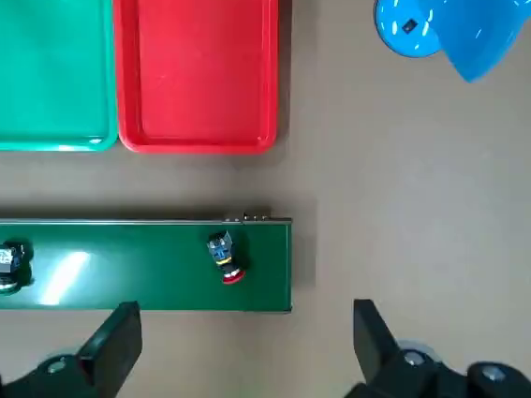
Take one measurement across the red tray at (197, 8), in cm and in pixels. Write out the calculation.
Real size ~ 25.8 cm
Edge pixels: (116, 51), (276, 51)
Size in pixels = 276 - 116 = 160 px
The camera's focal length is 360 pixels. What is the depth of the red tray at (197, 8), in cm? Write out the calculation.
Depth = focal length * real size / size in pixels = 360 * 25.8 / 160 = 58.0 cm
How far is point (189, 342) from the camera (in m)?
0.689
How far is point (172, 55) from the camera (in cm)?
61.0
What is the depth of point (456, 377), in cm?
9.6
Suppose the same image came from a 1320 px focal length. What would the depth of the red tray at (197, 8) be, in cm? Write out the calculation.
Depth = focal length * real size / size in pixels = 1320 * 25.8 / 160 = 212.8 cm
